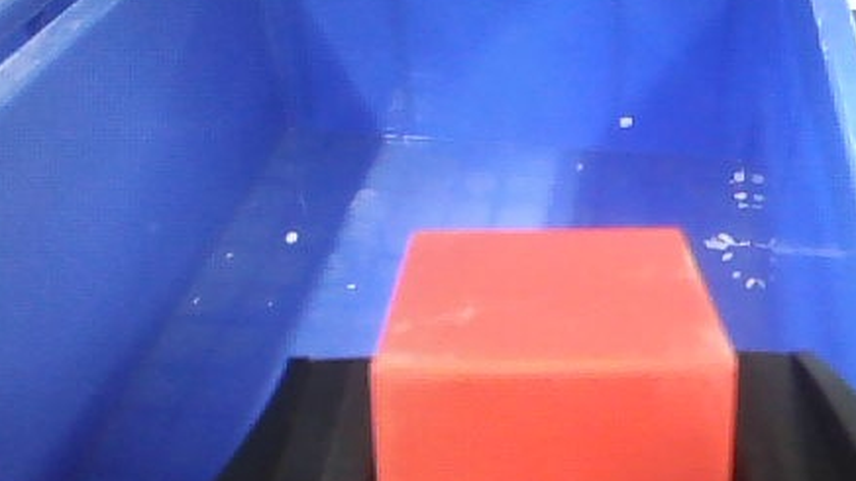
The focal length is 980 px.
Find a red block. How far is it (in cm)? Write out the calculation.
Position in the image: (554, 436)
Edge pixels: (374, 442), (735, 442)
Span in pixels = 735 − 374 = 361 px
Actual span ≈ 3.5 cm
Depth = focal length × actual span ÷ span in pixels = 980 × 3.5 ÷ 361 = 9.5 cm
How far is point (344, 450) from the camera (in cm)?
9.6
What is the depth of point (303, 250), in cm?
56.2
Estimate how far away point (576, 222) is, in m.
0.58
